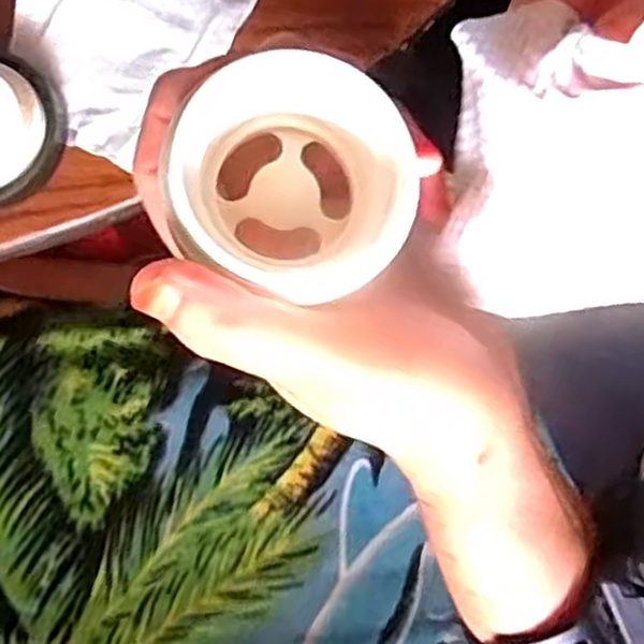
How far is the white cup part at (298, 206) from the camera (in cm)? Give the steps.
Edge pixels: (160, 173), (425, 173)
Physical size ≈ 7.0 cm
Size in the image = 425 - 160 = 265 px
Focal length ≈ 820 px
Distance from the camera = focal length × physical size / size in the image = 820 × 7.0 / 265 = 21.7 cm
